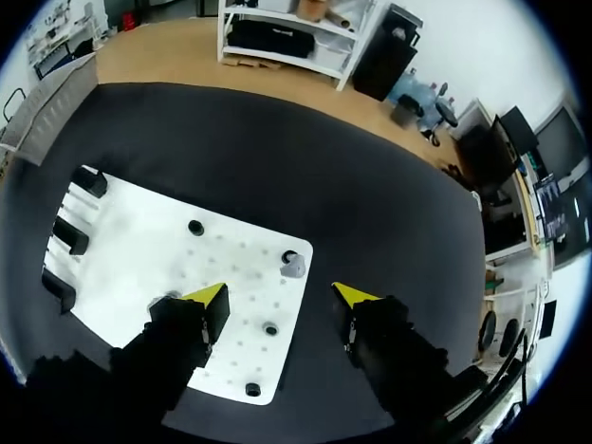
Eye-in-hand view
The spot at [317, 215] is how far from the camera (centimetres)? 19.5
camera to the spot at [365, 242] distance pls
[centimetres] 19.9
Tell me which of the spot at [389, 100] and the grey earbud at [292, 267] is more distant from the lens. spot at [389, 100]
Of the spot at [167, 233] and the spot at [225, 80], which has the smaller depth? spot at [167, 233]
Quick one: depth of the spot at [178, 179] (centimetres)? 17.1
